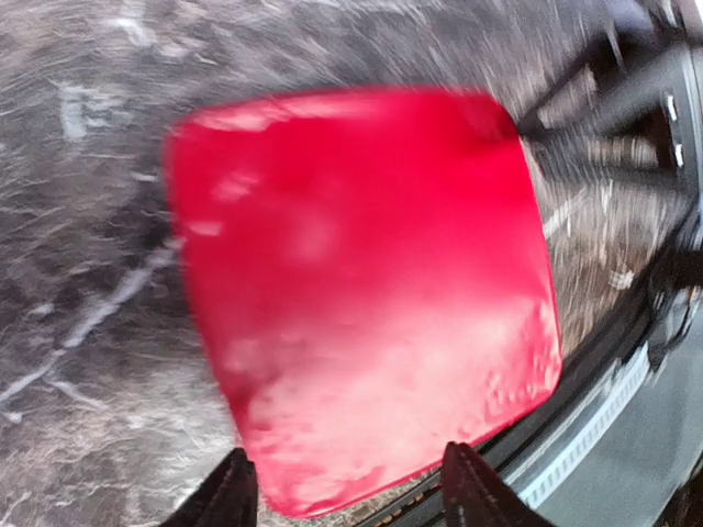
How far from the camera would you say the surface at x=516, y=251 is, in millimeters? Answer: 182 mm
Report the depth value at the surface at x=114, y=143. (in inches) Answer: 7.1 in
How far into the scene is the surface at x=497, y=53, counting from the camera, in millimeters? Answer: 276 mm
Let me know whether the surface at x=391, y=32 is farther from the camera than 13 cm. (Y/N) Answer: Y
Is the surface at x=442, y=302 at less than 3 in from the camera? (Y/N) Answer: N
